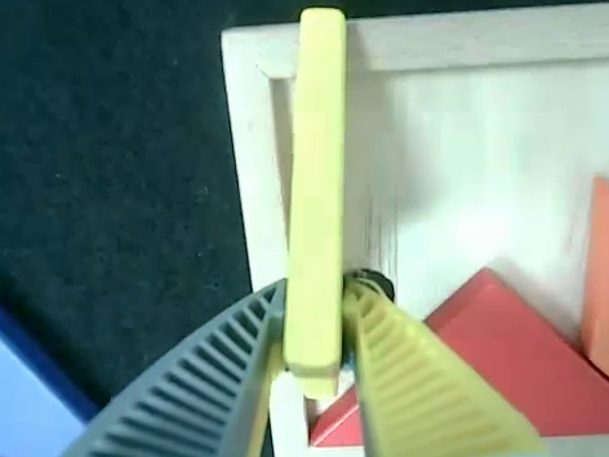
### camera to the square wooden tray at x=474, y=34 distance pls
117 mm

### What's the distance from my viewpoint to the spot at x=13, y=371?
152 mm

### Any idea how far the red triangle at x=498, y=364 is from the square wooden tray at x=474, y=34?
79 mm

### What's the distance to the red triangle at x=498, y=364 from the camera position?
144 mm

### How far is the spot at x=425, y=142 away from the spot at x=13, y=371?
116 mm

